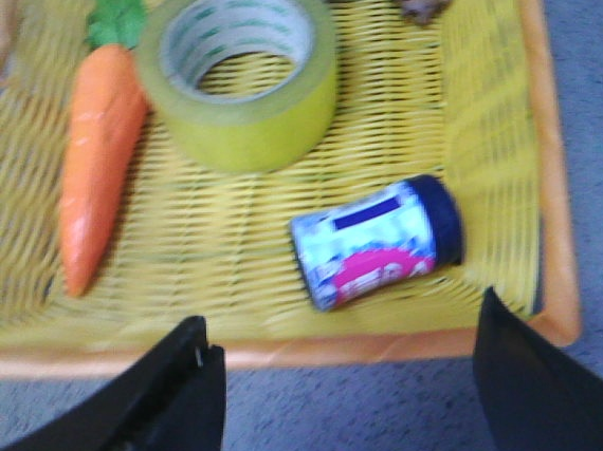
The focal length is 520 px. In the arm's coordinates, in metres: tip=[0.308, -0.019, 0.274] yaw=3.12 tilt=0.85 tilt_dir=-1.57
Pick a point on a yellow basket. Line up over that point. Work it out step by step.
Yellow basket: at (450, 100)
Where the gripper would land: (356, 426)
Error right in the image ≈ 0.063 m
Error up in the image ≈ 0.183 m
Image right, in the arm's axes = (cos(yaw), sin(yaw)) = (cos(3.12), sin(3.12)) = (-1.000, 0.022)
Image up, in the arm's axes = (-sin(yaw), cos(yaw)) = (-0.022, -1.000)
Move = error right · image right + error up · image up = 0.063 · (-1.000, 0.022) + 0.183 · (-0.022, -1.000) = (-0.067, -0.182) m
New position = tip + move = (0.308, -0.019) + (-0.067, -0.182) = (0.241, -0.201) m
Length of the move = √((-0.067)² + (-0.182)²) = 0.194 m
Already lined up (within 0.02 m)? 0.194 ≥ 0.02, so no
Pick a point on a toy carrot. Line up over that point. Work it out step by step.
Toy carrot: at (109, 108)
Where the gripper would land: (356, 426)
Error right in the image ≈ -0.132 m
Error up in the image ≈ 0.160 m
Image right, in the arm's axes = (cos(yaw), sin(yaw)) = (cos(3.12), sin(3.12)) = (-1.000, 0.022)
Image up, in the arm's axes = (-sin(yaw), cos(yaw)) = (-0.022, -1.000)
Move = error right · image right + error up · image up = -0.132 · (-1.000, 0.022) + 0.160 · (-0.022, -1.000) = (0.128, -0.163) m
New position = tip + move = (0.308, -0.019) + (0.128, -0.163) = (0.436, -0.182) m
Length of the move = √(0.128² + (-0.163)²) = 0.207 m
Already lined up (within 0.02 m)? 0.207 ≥ 0.02, so no
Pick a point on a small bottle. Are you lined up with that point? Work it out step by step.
Small bottle: at (358, 246)
Where the gripper would land: (356, 426)
Error right in the image ≈ 0.004 m
Error up in the image ≈ 0.069 m
Image right, in the arm's axes = (cos(yaw), sin(yaw)) = (cos(3.12), sin(3.12)) = (-1.000, 0.022)
Image up, in the arm's axes = (-sin(yaw), cos(yaw)) = (-0.022, -1.000)
Move = error right · image right + error up · image up = 0.004 · (-1.000, 0.022) + 0.069 · (-0.022, -1.000) = (-0.006, -0.069) m
New position = tip + move = (0.308, -0.019) + (-0.006, -0.069) = (0.302, -0.088) m
Length of the move = √((-0.006)² + (-0.069)²) = 0.069 m
Lined up (within 0.02 m)? 0.069 ≥ 0.02, so no
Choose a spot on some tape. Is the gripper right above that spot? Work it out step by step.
Tape: at (236, 13)
Where the gripper would land: (356, 426)
Error right in the image ≈ -0.066 m
Error up in the image ≈ 0.229 m
Image right, in the arm's axes = (cos(yaw), sin(yaw)) = (cos(3.12), sin(3.12)) = (-1.000, 0.022)
Image up, in the arm's axes = (-sin(yaw), cos(yaw)) = (-0.022, -1.000)
Move = error right · image right + error up · image up = -0.066 · (-1.000, 0.022) + 0.229 · (-0.022, -1.000) = (0.061, -0.230) m
New position = tip + move = (0.308, -0.019) + (0.061, -0.230) = (0.369, -0.249) m
Length of the move = √(0.061² + (-0.230)²) = 0.238 m
Lined up (within 0.02 m)? 0.238 ≥ 0.02, so no
